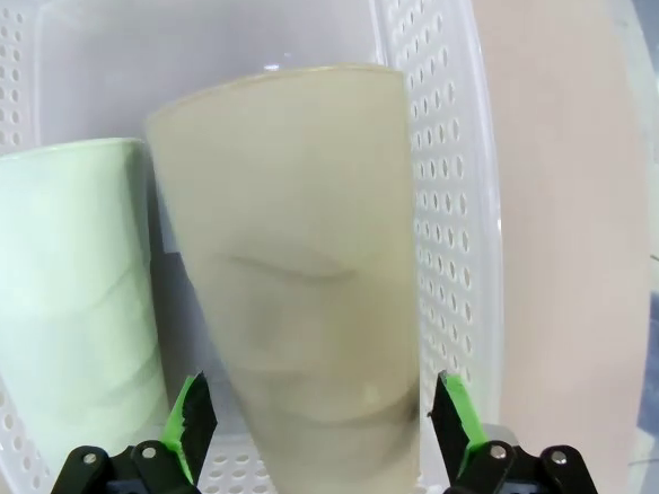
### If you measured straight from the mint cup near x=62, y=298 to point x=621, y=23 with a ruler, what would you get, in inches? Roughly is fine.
65 inches or so.

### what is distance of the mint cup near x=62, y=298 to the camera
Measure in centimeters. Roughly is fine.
Close to 12 centimeters.

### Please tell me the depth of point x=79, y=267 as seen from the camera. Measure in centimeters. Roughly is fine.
12 centimeters or so.

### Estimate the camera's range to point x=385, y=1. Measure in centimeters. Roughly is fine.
18 centimeters or so.

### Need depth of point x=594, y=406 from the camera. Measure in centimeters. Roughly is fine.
Roughly 20 centimeters.

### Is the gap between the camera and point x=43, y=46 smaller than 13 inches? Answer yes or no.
Yes

